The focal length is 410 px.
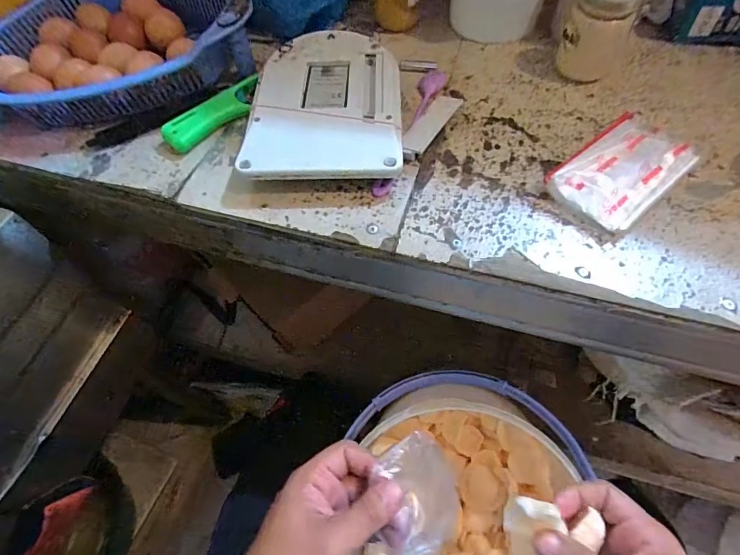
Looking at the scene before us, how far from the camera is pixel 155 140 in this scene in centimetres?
42.3

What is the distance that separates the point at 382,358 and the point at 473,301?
0.237 m

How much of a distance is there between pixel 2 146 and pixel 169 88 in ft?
0.636

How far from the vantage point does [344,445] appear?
308 millimetres

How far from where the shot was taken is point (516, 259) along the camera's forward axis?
335mm

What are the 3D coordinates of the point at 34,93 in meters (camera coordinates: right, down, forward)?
(-0.341, -0.186, 0.414)

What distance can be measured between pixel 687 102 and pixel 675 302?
0.248m

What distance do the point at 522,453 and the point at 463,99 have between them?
1.332 ft

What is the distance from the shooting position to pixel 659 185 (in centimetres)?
34.7

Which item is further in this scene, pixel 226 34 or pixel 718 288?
pixel 226 34

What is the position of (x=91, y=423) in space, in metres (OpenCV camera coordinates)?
(-0.400, 0.209, 0.587)

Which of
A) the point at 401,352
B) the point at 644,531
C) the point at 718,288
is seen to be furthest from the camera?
the point at 401,352

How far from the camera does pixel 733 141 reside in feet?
1.260

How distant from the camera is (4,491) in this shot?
1.439ft

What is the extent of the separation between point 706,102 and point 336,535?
0.525 m

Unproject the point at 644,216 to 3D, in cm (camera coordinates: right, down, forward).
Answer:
(23.6, -5.3, 35.0)

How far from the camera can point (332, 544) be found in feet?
0.835

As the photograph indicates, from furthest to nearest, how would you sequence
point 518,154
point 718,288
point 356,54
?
point 356,54, point 518,154, point 718,288

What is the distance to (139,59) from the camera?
0.435 metres

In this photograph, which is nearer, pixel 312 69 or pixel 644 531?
pixel 644 531

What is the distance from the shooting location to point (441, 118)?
1.371ft

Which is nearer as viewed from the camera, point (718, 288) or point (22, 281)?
point (718, 288)

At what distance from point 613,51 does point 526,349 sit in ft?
1.484
